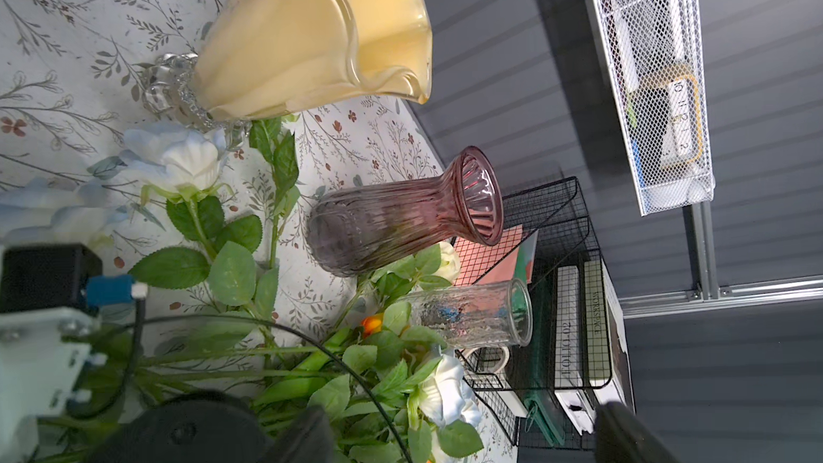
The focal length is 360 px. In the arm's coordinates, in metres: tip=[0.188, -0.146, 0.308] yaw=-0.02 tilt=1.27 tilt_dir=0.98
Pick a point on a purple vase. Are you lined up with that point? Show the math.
Purple vase: pixel (374, 224)
Where the gripper would land if it went straight down: (54, 414)
Error right in the picture: about 0.161 m
Error up in the picture: about 0.168 m
Picture right, in the arm's axes = (cos(yaw), sin(yaw)) = (cos(-0.02), sin(-0.02)) = (1.000, -0.020)
Picture up, in the arm's axes = (-sin(yaw), cos(yaw)) = (0.020, 1.000)
Move = error right * picture right + error up * picture up = 0.161 * (1.000, -0.020) + 0.168 * (0.020, 1.000) = (0.164, 0.165) m
New position = tip + move = (0.188, -0.146) + (0.164, 0.165) = (0.352, 0.019) m
Distance to move = sqrt(0.164^2 + 0.165^2) = 0.233 m
Lined up (within 0.02 m)? 0.233 >= 0.02, so no
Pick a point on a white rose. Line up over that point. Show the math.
White rose: pixel (176, 158)
Where the gripper would land if it went straight down: (54, 414)
Error right in the picture: about -0.007 m (measured in the arm's xy plane; from this camera angle, the point appears right of the landing spot)
Error up in the picture: about 0.160 m
Picture right, in the arm's axes = (cos(yaw), sin(yaw)) = (cos(-0.02), sin(-0.02)) = (1.000, -0.020)
Picture up, in the arm's axes = (-sin(yaw), cos(yaw)) = (0.020, 1.000)
Move = error right * picture right + error up * picture up = -0.007 * (1.000, -0.020) + 0.160 * (0.020, 1.000) = (-0.004, 0.160) m
New position = tip + move = (0.188, -0.146) + (-0.004, 0.160) = (0.184, 0.014) m
Distance to move = sqrt((-0.004)^2 + 0.160^2) = 0.160 m
Lined up before the move (within 0.02 m)? 0.160 >= 0.02, so no
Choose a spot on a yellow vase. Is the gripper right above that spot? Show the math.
Yellow vase: pixel (321, 32)
Where the gripper would land if it went straight down: (54, 414)
Error right in the picture: about -0.010 m (measured in the arm's xy plane; from this camera angle, the point appears right of the landing spot)
Error up in the picture: about 0.191 m
Picture right, in the arm's axes = (cos(yaw), sin(yaw)) = (cos(-0.02), sin(-0.02)) = (1.000, -0.020)
Picture up, in the arm's axes = (-sin(yaw), cos(yaw)) = (0.020, 1.000)
Move = error right * picture right + error up * picture up = -0.010 * (1.000, -0.020) + 0.191 * (0.020, 1.000) = (-0.006, 0.191) m
New position = tip + move = (0.188, -0.146) + (-0.006, 0.191) = (0.182, 0.045) m
Distance to move = sqrt((-0.006)^2 + 0.191^2) = 0.191 m
Lined up (within 0.02 m)? 0.191 >= 0.02, so no
